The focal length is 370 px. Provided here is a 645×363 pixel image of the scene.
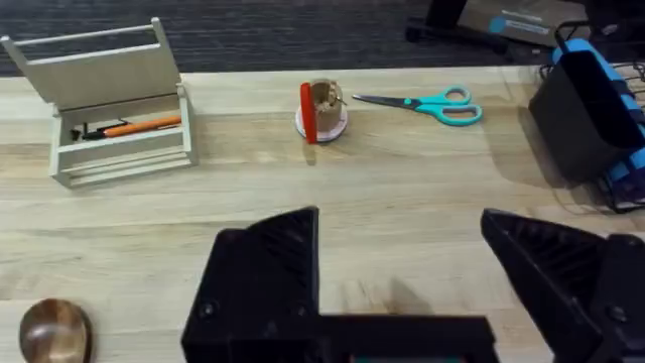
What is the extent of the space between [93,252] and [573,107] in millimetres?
647

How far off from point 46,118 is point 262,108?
13.10 inches

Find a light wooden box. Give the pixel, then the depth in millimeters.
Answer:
(111, 106), 541 millimeters

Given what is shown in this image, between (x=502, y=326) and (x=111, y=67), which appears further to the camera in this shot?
(x=111, y=67)

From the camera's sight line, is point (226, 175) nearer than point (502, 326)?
No

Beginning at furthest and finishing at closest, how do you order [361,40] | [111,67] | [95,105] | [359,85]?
[361,40], [359,85], [95,105], [111,67]

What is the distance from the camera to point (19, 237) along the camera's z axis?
1.593 feet

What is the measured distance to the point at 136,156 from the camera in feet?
1.760

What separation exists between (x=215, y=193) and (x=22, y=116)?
337mm

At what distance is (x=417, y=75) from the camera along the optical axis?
63.4cm

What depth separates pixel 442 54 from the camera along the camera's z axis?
181.9cm

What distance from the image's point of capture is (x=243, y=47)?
5.957 ft

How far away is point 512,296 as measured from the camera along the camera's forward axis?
1.552 ft

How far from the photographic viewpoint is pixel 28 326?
0.423 meters

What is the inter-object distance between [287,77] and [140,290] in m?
0.393

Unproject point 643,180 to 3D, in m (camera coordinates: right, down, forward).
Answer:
(0.410, -0.005, 0.465)

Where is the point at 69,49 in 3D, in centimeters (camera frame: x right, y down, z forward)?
(-119.2, -64.3, 174.5)

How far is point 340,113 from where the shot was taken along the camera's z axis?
1.770ft
